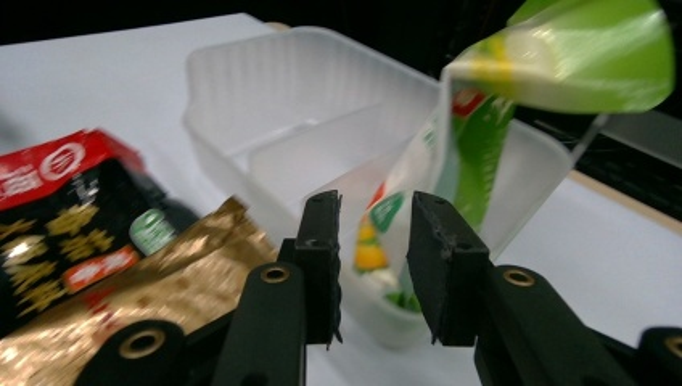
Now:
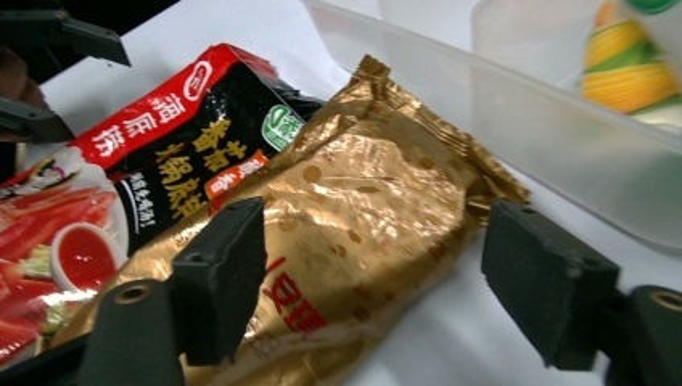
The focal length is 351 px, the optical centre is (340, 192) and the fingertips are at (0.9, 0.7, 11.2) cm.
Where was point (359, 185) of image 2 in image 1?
[216, 294]
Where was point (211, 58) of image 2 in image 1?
[84, 143]
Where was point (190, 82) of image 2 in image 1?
[52, 159]
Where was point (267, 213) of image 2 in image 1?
[145, 310]
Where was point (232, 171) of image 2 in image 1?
[94, 263]
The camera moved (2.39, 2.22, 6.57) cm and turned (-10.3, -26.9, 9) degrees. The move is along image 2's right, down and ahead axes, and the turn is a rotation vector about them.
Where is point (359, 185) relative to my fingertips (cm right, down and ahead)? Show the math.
Same point in image 1: (216, 294)
Lens distortion: small
With the camera's turn undone = (216, 294) rotated by (10.3, 26.9, -9) degrees = (398, 229)
Shift in y = 229 − 185 = 44 px
Pixels from centre = 229 − 192 = 37 px
Depth = (focal length × move down − pixels from centre × move ahead) / shift = (351 × 2.22 − 37 × 6.57) / 44 = (779.22 − 243.09) / 44 = 536.13 / 44 = 12.2 cm
Right of the camera = (x − centre x) × depth / focal length = (359 − 340) × 12.2 / 351 = 0.7 cm
Down from the camera = (y − centre y) × depth / focal length = (185 − 192) × 12.2 / 351 = -0.2 cm
From the fingertips = (right, down, depth) − fingertips = (0.7, -0.2, 12.2) − (0.9, 0.7, 11.2) = (-0.2, -0.9, 1.0) cm
Would the fingertips close on that exact spot? maybe
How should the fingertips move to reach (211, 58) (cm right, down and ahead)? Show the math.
Same point in image 1: (84, 143)
Lens distortion: small
With the camera's turn undone = (84, 143) rotated by (10.3, 26.9, -9) degrees = (271, 114)
Shift in x = 271 − 211 = 60 px
Pixels from centre = 271 − 340 = -69 px
Depth = (focal length × move right − pixels from centre × move ahead) / shift = (351 × 2.39 − (-69) × 6.57) / 60 = (838.89 − (-453.33)) / 60 = 1292.22 / 60 = 21.5 cm
Right of the camera = (x − centre x) × depth / focal length = (211 − 340) × 21.5 / 351 = -7.9 cm
Down from the camera = (y − centre y) × depth / focal length = (58 − 192) × 21.5 / 351 = -8.2 cm
From the fingertips = (right, down, depth) − fingertips = (-7.9, -8.2, 21.5) − (0.9, 0.7, 11.2) = (-8.8, -8.9, 10.3) cm
Would the fingertips close on that exact spot? no
